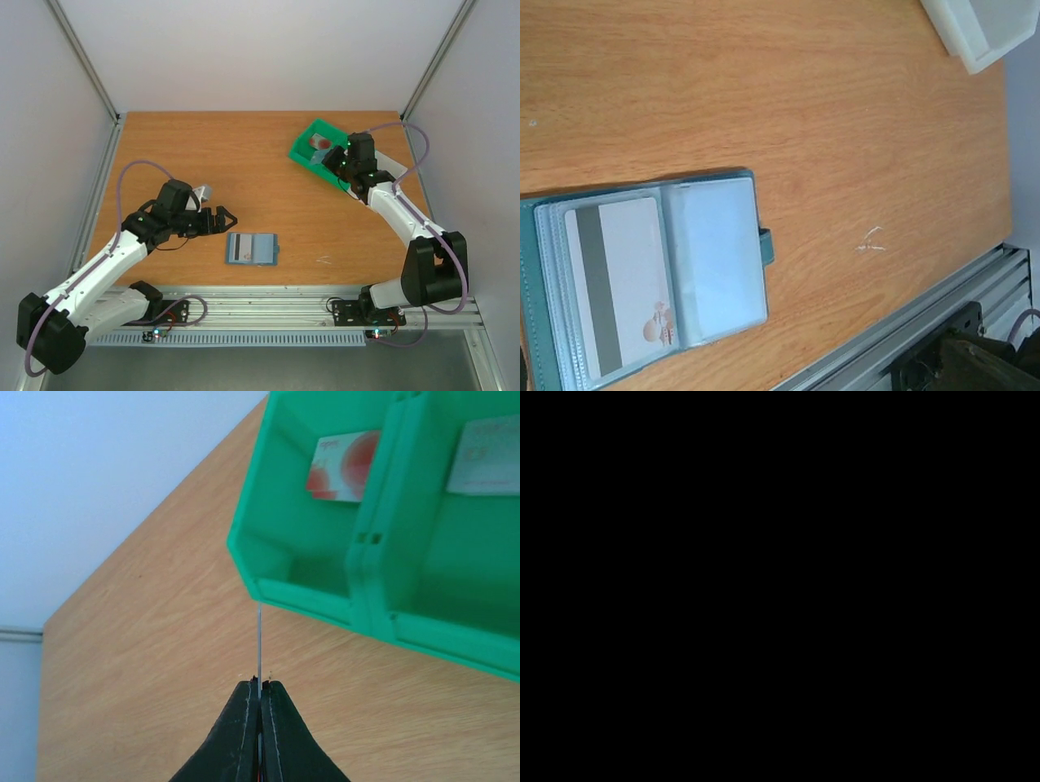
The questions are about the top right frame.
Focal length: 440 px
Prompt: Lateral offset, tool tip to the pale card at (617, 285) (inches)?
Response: Left: 2.3 inches.

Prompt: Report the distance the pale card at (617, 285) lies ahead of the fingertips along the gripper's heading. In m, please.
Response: Approx. 0.114 meters.

